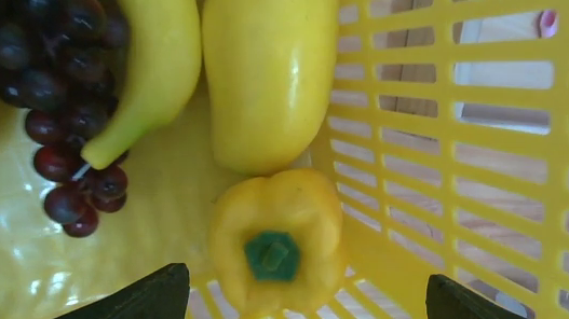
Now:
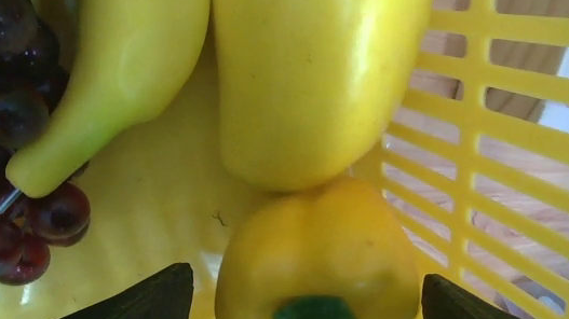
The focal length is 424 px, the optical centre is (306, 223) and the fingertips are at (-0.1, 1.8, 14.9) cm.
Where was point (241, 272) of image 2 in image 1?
[219, 215]
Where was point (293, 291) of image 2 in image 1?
[254, 227]
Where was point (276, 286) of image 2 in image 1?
[244, 226]
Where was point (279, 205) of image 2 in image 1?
[249, 180]
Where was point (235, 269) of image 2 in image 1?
[216, 215]
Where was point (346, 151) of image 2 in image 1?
[290, 142]
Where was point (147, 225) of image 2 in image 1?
[165, 206]
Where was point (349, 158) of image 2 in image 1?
[295, 149]
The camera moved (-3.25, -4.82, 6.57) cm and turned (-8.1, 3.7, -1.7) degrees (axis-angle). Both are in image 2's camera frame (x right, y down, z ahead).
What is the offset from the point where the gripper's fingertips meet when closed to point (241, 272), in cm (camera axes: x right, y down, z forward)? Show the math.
Same point in image 1: (219, 215)
Lens distortion: small
Corrected for the turn = (219, 215) rotated by (8.1, -3.7, 1.7) degrees = (190, 151)
Disparity in y = 151 - 272 = -121 px
Pixels from centre = 151 - 223 = -72 px
Depth = (focal length · move down - pixels from centre · move ahead) / disparity = (424 · (-4.82) - (-72) · 6.57) / (-121) = (-2043.68 - (-473.04)) / (-121) = -1570.64 / (-121) = 13.0 cm
Right of the camera = (x - centre x) · depth / focal length = (241 - 306) · 13.0 / 424 = -2.0 cm
Down from the camera = (y - centre y) · depth / focal length = (272 - 223) · 13.0 / 424 = 1.5 cm
Offset = (right, down, depth) - fingertips = (-2.0, 1.5, 13.0) - (-0.1, 1.8, 14.9) = (-1.9, -0.3, -1.9) cm
Is that point where the fingertips would close? maybe
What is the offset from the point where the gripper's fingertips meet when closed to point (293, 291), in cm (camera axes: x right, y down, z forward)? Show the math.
Same point in image 1: (254, 227)
Lens distortion: small
Corrected for the turn = (254, 227) rotated by (8.1, -3.7, 1.7) degrees = (226, 164)
Disparity in y = 164 - 291 = -127 px
Pixels from centre = 164 - 223 = -59 px
Depth = (focal length · move down - pixels from centre · move ahead) / disparity = (424 · (-4.82) - (-59) · 6.57) / (-127) = (-2043.68 - (-387.63)) / (-127) = -1656.05 / (-127) = 13.0 cm
Right of the camera = (x - centre x) · depth / focal length = (293 - 306) · 13.0 / 424 = -0.4 cm
Down from the camera = (y - centre y) · depth / focal length = (291 - 223) · 13.0 / 424 = 2.1 cm
Offset = (right, down, depth) - fingertips = (-0.4, 2.1, 13.0) - (-0.1, 1.8, 14.9) = (-0.3, 0.3, -1.9) cm
Is that point where the fingertips would close? maybe
